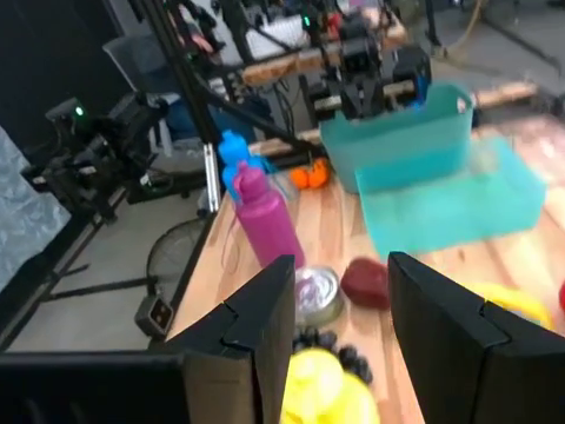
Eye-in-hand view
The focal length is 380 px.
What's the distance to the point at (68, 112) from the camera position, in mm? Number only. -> 839
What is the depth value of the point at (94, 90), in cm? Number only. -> 298
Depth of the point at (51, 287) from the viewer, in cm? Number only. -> 237
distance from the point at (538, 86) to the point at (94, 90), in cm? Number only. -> 301
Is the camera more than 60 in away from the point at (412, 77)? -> Nope.
